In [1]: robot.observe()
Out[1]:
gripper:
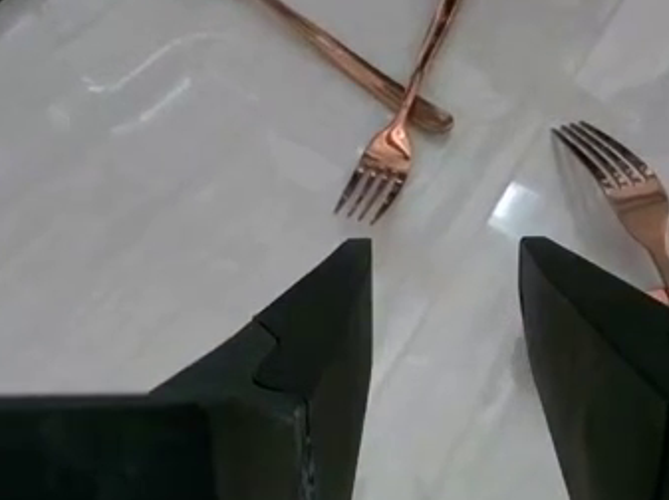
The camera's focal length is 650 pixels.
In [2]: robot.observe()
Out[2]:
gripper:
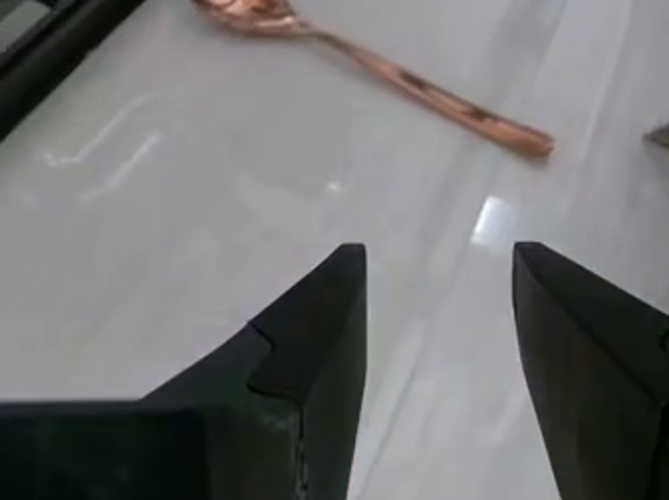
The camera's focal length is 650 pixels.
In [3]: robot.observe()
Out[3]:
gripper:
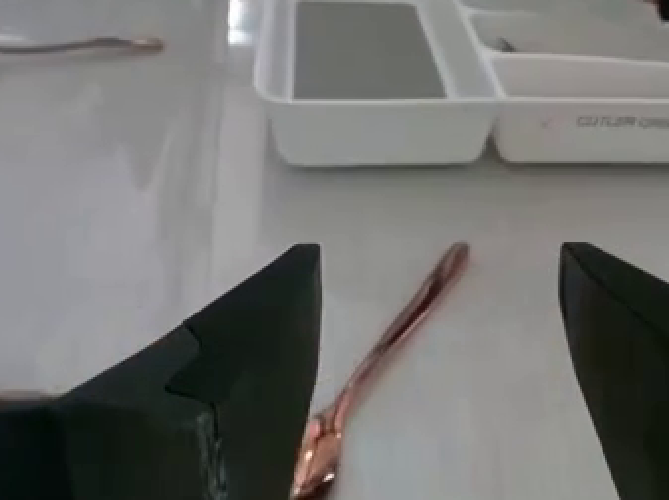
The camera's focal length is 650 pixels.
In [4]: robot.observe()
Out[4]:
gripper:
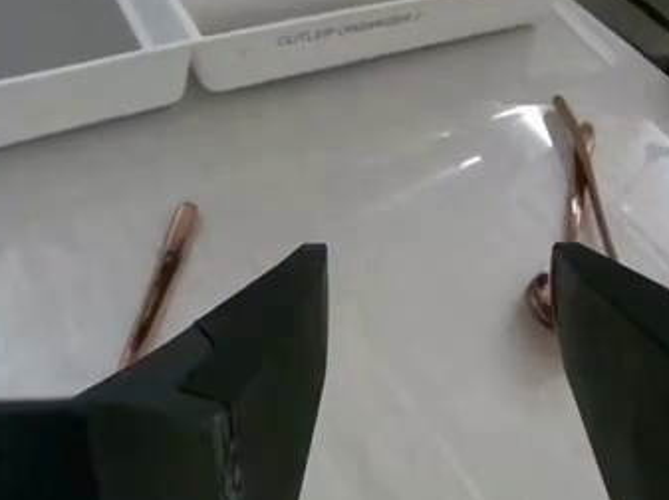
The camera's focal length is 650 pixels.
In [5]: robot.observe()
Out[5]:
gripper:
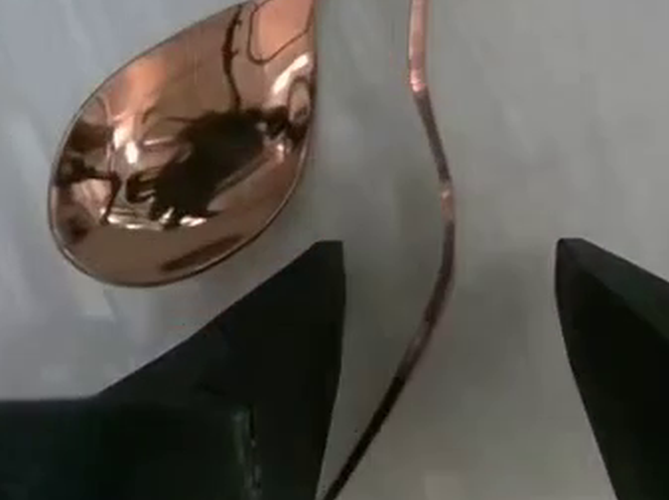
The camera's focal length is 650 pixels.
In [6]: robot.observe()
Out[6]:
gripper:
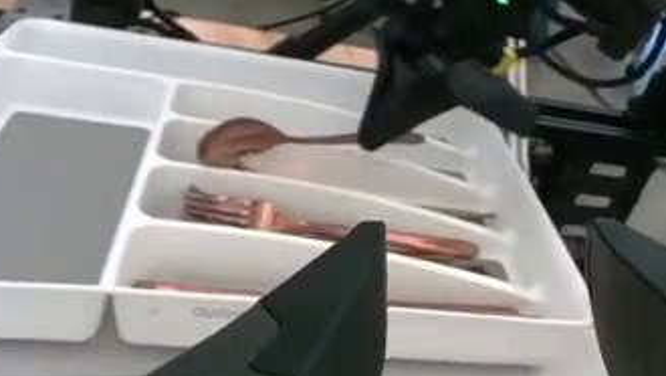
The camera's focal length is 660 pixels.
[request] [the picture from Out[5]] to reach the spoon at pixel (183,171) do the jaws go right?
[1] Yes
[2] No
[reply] 2
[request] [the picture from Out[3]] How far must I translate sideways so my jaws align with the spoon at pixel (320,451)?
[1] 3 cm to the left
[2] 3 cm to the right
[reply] 1
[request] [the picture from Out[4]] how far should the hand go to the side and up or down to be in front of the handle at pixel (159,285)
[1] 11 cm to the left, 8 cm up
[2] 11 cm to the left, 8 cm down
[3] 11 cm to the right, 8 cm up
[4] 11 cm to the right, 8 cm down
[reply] 2
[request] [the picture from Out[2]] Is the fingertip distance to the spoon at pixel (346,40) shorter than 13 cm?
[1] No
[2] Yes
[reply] 1
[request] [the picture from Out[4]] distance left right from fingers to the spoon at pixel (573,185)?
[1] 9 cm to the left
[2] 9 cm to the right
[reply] 2
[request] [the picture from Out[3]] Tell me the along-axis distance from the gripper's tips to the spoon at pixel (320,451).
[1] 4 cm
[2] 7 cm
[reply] 2
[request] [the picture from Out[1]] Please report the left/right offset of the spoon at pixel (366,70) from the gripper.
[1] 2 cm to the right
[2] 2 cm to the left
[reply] 2
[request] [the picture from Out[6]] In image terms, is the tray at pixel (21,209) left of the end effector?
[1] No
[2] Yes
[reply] 2
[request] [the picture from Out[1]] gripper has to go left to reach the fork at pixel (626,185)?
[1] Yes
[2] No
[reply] 2
